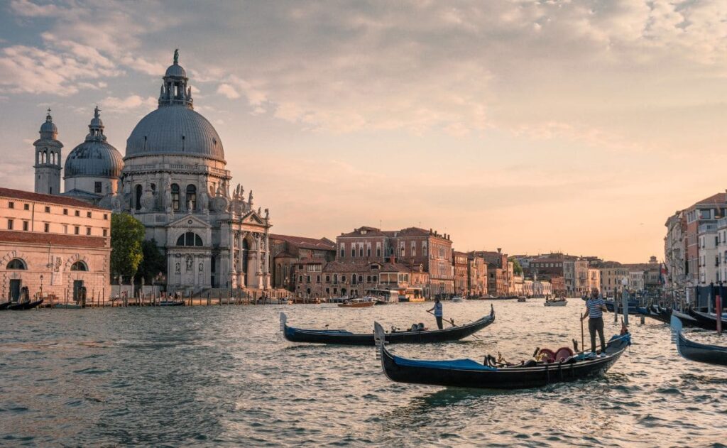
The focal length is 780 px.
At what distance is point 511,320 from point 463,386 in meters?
29.8

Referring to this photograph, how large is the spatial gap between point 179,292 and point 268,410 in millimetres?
59425

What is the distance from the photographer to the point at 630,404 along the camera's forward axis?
13.5m

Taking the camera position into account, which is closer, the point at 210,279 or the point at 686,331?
the point at 686,331

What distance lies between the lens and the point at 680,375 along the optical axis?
1694cm

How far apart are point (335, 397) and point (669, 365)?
30.5 feet

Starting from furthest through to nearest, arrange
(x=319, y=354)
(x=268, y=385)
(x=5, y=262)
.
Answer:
(x=5, y=262) → (x=319, y=354) → (x=268, y=385)

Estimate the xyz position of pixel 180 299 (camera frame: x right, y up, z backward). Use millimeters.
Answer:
(-15224, -6267, -64625)

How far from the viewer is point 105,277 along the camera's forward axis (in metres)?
55.4

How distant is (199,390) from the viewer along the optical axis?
49.2 feet

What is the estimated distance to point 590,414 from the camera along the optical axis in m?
12.6

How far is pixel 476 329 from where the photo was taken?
2544 centimetres

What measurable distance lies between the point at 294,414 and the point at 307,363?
7.07m

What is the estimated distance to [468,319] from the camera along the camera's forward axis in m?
44.4

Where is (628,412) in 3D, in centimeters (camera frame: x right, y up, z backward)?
(439, -312, -1285)

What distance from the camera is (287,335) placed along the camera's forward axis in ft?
80.2

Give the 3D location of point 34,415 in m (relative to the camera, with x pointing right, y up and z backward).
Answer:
(-5.26, -3.06, -12.40)

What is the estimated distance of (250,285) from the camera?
256 ft

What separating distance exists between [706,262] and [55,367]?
138 feet

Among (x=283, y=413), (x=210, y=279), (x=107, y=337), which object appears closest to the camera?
(x=283, y=413)

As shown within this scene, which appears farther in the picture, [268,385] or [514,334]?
[514,334]

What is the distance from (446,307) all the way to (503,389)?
181ft

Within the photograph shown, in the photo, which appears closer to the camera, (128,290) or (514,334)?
(514,334)
